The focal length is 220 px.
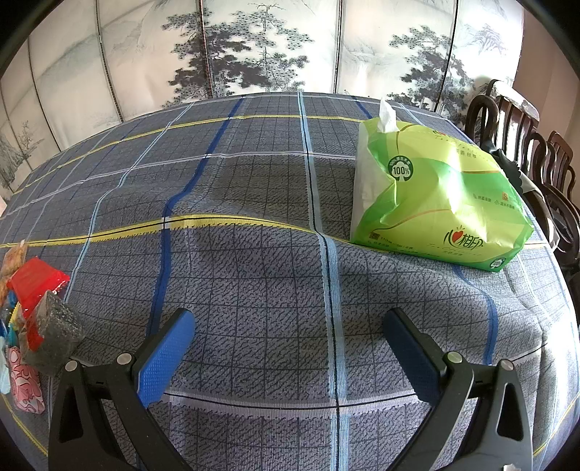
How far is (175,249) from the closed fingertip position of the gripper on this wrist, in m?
0.08

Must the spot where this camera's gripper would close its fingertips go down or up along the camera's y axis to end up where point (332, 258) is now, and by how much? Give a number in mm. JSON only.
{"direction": "up", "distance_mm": 30}

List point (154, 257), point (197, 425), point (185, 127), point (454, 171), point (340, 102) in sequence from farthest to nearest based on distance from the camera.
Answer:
1. point (340, 102)
2. point (185, 127)
3. point (154, 257)
4. point (454, 171)
5. point (197, 425)

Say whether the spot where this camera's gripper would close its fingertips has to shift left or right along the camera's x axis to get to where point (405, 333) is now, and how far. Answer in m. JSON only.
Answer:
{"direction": "right", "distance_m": 0.049}

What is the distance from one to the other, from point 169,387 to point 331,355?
8.7cm

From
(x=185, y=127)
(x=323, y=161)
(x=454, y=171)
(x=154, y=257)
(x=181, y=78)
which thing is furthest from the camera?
(x=181, y=78)

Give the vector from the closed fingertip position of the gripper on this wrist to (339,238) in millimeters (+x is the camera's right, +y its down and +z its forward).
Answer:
(32, -41, 17)

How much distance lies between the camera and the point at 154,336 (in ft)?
0.24

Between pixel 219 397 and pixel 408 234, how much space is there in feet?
0.43

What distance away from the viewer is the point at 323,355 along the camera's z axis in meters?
0.10

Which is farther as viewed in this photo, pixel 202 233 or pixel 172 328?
pixel 202 233

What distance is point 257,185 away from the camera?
0.18 m

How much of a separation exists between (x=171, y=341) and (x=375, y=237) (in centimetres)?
11.9

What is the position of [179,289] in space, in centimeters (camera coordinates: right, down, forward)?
(-6.6, 2.6, 12.1)

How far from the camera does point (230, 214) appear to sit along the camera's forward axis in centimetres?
13.9

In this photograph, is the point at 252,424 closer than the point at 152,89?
Yes

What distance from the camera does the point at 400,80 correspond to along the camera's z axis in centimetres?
67.0

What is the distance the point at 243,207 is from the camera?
0.16 metres

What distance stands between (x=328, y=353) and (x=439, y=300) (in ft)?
0.25

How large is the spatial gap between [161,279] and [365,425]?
14.3 cm

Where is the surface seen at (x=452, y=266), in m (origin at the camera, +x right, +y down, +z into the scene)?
(0.119, 0.016, 0.132)

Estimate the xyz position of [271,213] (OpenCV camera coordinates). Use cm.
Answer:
(-1.3, -2.3, 16.0)

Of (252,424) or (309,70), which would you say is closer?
(252,424)

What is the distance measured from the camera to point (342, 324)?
0.11 metres

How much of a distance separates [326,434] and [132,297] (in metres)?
0.14

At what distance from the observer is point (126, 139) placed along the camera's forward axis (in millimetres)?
275

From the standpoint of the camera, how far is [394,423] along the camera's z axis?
77 mm
